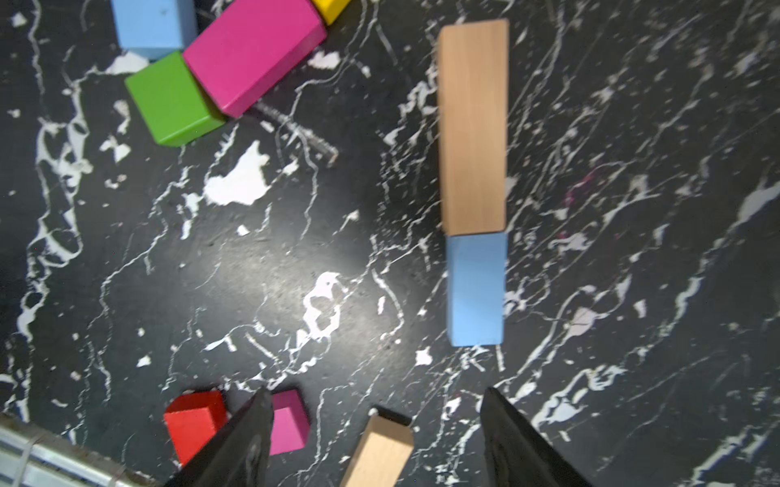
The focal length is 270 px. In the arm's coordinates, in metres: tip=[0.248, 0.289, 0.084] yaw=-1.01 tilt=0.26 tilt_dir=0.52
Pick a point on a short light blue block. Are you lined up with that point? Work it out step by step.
Short light blue block: pixel (475, 252)
Where the gripper would land: (379, 308)
Error right in the picture ≈ 0.050 m
Error up in the picture ≈ 0.037 m
Picture right, in the arm's axes = (cos(yaw), sin(yaw)) = (cos(-1.01), sin(-1.01)) = (0.532, -0.847)
Picture up, in the arm's axes = (-sin(yaw), cos(yaw)) = (0.847, 0.532)
Move = error right × picture right + error up × picture up = 0.050 × (0.532, -0.847) + 0.037 × (0.847, 0.532) = (0.058, -0.023) m
New position = tip + move = (0.248, 0.289) + (0.058, -0.023) = (0.306, 0.266) m
Distance to move = √(0.058² + (-0.023)²) = 0.062 m
Lined up (within 0.02 m)? 0.062 ≥ 0.02, so no
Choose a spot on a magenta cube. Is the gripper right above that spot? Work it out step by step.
Magenta cube: pixel (264, 34)
Where the gripper would land: (379, 308)
Error right in the picture ≈ -0.053 m
Error up in the picture ≈ 0.130 m
Picture right, in the arm's axes = (cos(yaw), sin(yaw)) = (cos(-1.01), sin(-1.01)) = (0.532, -0.847)
Picture up, in the arm's axes = (-sin(yaw), cos(yaw)) = (0.847, 0.532)
Move = error right × picture right + error up × picture up = -0.053 × (0.532, -0.847) + 0.130 × (0.847, 0.532) = (0.082, 0.114) m
New position = tip + move = (0.248, 0.289) + (0.082, 0.114) = (0.330, 0.403) m
Distance to move = √(0.082² + 0.114²) = 0.140 m
Lined up (within 0.02 m)? 0.140 ≥ 0.02, so no
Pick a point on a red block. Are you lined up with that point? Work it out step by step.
Red block: pixel (196, 414)
Where the gripper would land: (379, 308)
Error right in the picture ≈ -0.114 m
Error up in the picture ≈ -0.062 m
Picture right, in the arm's axes = (cos(yaw), sin(yaw)) = (cos(-1.01), sin(-1.01)) = (0.532, -0.847)
Picture up, in the arm's axes = (-sin(yaw), cos(yaw)) = (0.847, 0.532)
Move = error right × picture right + error up × picture up = -0.114 × (0.532, -0.847) + (-0.062) × (0.847, 0.532) = (-0.113, 0.064) m
New position = tip + move = (0.248, 0.289) + (-0.113, 0.064) = (0.135, 0.353) m
Distance to move = √((-0.113)² + 0.064²) = 0.130 m
Lined up (within 0.02 m)? 0.130 ≥ 0.02, so no
